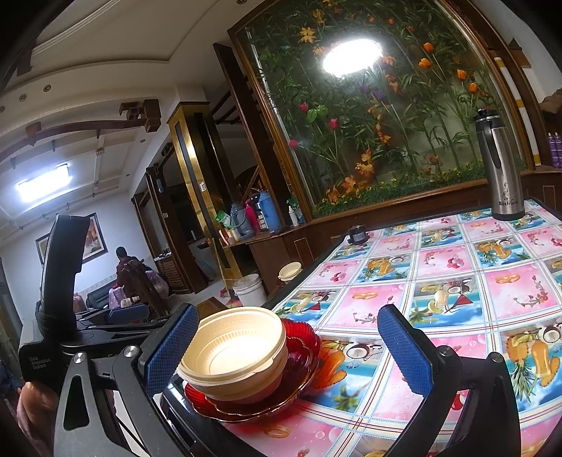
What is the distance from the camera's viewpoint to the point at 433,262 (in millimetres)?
386

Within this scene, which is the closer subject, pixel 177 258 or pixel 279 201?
pixel 279 201

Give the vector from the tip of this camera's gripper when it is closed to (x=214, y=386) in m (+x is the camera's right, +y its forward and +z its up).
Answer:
(-0.071, 0.037, -0.103)

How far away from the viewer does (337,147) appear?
1423 mm

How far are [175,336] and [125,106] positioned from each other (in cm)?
275.6

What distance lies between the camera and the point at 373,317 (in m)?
0.321

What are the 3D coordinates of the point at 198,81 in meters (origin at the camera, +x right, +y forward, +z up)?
(-1.142, 2.053, 2.078)

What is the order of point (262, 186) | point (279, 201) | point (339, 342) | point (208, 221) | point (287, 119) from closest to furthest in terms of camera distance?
point (339, 342) < point (287, 119) < point (279, 201) < point (262, 186) < point (208, 221)

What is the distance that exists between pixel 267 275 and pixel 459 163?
70.67 inches

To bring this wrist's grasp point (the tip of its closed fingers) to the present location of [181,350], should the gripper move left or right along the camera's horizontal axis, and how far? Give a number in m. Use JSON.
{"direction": "left", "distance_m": 0.052}

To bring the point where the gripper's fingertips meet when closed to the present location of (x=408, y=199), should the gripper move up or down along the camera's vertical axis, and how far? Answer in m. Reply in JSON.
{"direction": "up", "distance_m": 0.302}

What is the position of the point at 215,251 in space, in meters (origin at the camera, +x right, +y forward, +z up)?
(-0.842, 2.462, -0.114)

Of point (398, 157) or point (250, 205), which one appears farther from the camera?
point (250, 205)

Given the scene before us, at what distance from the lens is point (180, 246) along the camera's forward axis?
3.632 m

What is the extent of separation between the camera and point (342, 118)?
4.259ft

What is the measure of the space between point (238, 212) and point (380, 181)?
1.296 meters

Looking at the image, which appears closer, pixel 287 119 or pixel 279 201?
pixel 287 119

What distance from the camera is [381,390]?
7.17 inches

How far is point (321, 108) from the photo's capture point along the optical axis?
1.334 metres

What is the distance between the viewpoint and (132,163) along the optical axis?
130.32 inches

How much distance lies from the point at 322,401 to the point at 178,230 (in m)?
4.023

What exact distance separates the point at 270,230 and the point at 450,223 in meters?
1.568

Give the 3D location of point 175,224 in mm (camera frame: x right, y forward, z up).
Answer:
(-2056, 3613, 328)

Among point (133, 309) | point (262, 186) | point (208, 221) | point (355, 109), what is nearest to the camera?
point (133, 309)

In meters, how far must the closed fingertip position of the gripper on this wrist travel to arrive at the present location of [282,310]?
0.352

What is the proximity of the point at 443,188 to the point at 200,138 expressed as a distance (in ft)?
7.946

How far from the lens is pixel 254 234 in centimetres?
209.8
